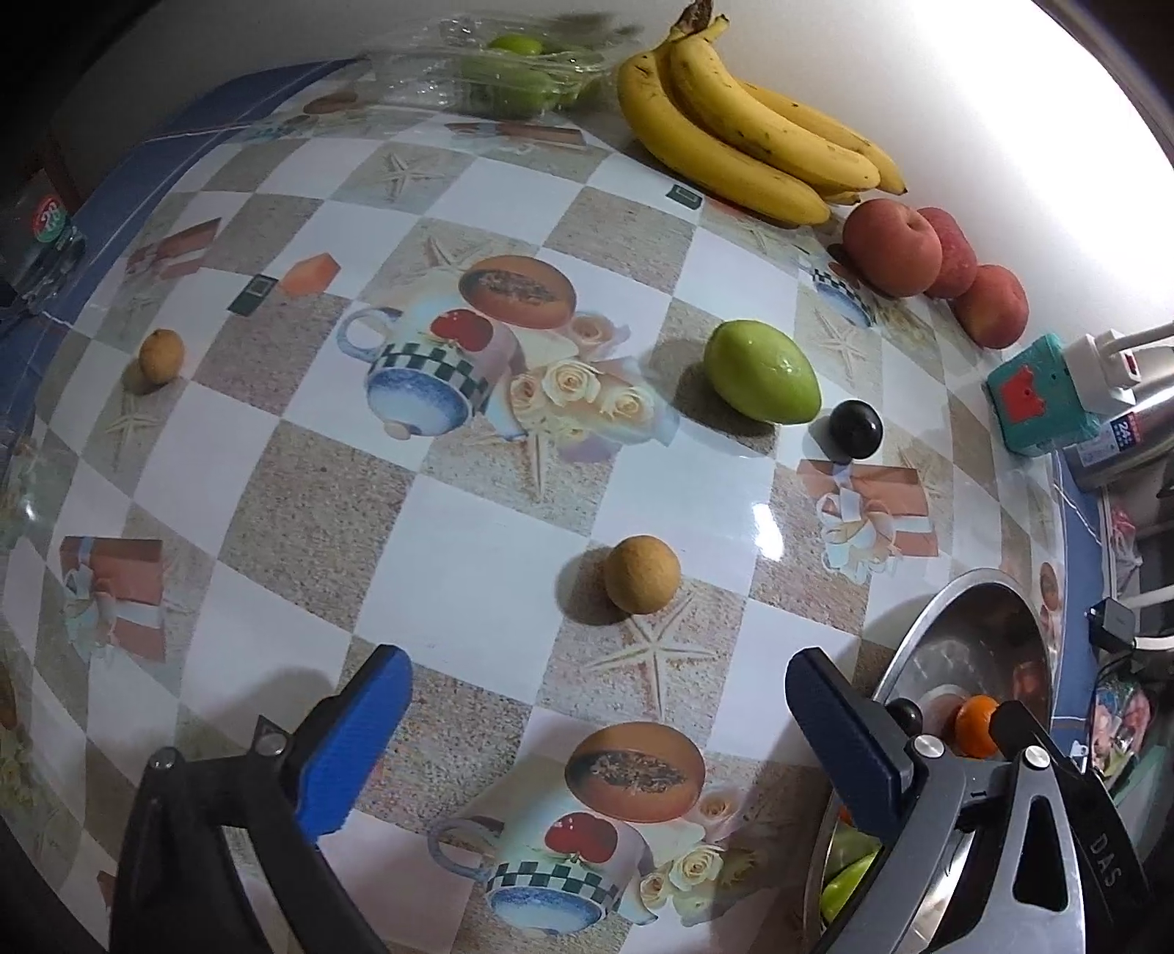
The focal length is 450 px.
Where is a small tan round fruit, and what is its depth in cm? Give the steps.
Position in the image: (642, 574)
Edge pixels: (609, 599), (673, 551)
Size in the image = sqrt((673 - 609)^2 + (599 - 551)^2) = 80 px
Actual size: about 2.6 cm
Depth = focal length * actual size / size in the image = 450 * 2.6 / 80 = 14.6 cm
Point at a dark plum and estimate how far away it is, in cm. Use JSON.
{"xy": [855, 428], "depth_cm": 18.2}
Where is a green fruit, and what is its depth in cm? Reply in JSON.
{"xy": [759, 381], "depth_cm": 16.1}
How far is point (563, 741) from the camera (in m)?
0.14
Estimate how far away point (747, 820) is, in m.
0.15
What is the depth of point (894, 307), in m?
0.25
